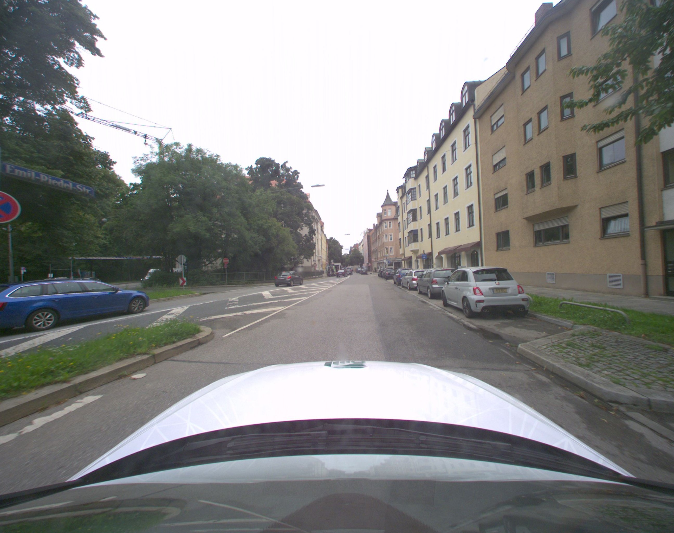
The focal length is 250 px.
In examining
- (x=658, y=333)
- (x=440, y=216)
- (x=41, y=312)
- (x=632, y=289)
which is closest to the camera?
(x=658, y=333)

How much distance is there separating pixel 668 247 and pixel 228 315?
590 inches

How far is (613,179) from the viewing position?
997 cm

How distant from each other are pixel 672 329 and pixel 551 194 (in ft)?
32.2

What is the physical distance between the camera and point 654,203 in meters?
8.66

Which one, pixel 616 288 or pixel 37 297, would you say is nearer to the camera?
pixel 37 297

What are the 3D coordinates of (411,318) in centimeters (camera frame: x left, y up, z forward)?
(-210, -160, 757)

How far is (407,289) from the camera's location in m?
17.6

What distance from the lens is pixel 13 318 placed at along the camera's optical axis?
21.8 ft

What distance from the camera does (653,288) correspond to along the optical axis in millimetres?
8808

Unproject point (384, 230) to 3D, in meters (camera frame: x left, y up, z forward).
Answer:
(-11.35, 9.01, 66.61)

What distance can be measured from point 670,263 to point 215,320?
14.9 metres

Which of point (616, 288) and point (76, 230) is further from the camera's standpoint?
point (76, 230)

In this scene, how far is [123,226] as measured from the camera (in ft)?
87.7

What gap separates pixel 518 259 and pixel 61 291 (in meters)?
21.4

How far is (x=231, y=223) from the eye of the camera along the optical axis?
82.0 feet

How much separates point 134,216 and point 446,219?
3485 cm

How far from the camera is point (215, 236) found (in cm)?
3035

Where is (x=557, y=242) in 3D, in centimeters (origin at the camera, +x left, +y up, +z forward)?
(-1101, 113, 1287)

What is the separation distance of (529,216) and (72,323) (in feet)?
67.8

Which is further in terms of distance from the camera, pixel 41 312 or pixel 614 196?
pixel 614 196

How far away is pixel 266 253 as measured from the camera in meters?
37.5

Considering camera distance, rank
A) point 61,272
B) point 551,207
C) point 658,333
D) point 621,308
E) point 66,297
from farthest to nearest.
1. point 61,272
2. point 551,207
3. point 66,297
4. point 621,308
5. point 658,333
